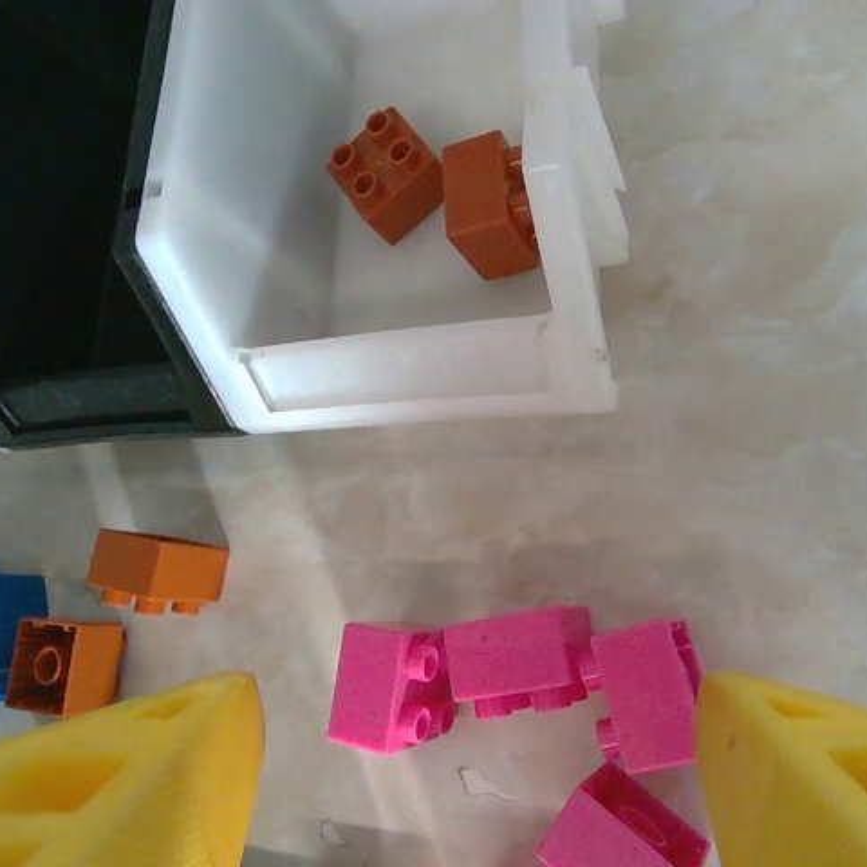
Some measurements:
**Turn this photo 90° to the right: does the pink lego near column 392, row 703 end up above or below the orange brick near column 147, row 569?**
below

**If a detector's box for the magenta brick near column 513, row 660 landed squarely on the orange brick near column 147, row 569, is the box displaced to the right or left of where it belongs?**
left

